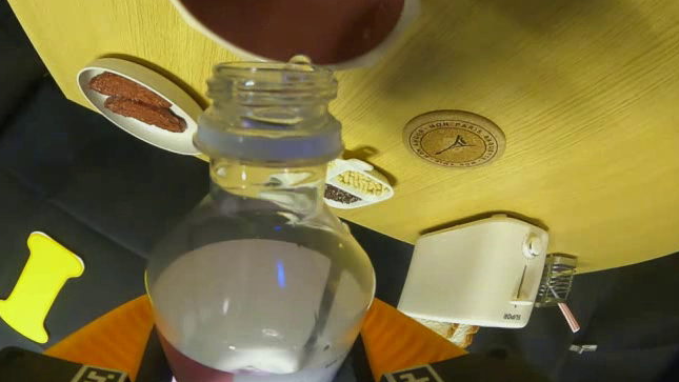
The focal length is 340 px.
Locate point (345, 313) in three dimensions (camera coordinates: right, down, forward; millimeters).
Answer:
(3, 39, 90)

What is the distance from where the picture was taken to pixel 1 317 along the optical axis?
45.6 centimetres

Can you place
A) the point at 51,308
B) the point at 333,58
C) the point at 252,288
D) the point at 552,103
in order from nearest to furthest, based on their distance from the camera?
the point at 252,288 < the point at 333,58 < the point at 552,103 < the point at 51,308

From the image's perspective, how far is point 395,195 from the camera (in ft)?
1.509

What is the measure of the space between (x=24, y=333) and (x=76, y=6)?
31.23 inches

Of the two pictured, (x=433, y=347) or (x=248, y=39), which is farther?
(x=248, y=39)

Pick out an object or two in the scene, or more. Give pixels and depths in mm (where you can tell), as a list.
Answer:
- yellow wooden table [579, 36]
- small oval dish [137, 104]: 361 mm
- little divided snack dish [359, 185]: 417 mm
- round wooden coaster [454, 139]: 299 mm
- clear plastic bottle [261, 257]
- cream box-shaped appliance [474, 273]: 395 mm

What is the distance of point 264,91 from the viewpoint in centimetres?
7.3

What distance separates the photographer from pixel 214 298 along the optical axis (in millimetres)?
79

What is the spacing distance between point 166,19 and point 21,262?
71.9 centimetres

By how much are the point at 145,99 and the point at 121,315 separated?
1.093ft

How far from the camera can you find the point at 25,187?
1.789 ft

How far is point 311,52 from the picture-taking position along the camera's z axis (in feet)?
0.435

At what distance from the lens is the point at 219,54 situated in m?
0.264

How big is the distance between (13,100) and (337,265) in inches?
38.41

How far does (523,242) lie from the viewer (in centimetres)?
37.6

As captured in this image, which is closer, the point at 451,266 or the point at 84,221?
the point at 451,266

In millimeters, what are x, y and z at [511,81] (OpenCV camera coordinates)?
(125, -81, 210)
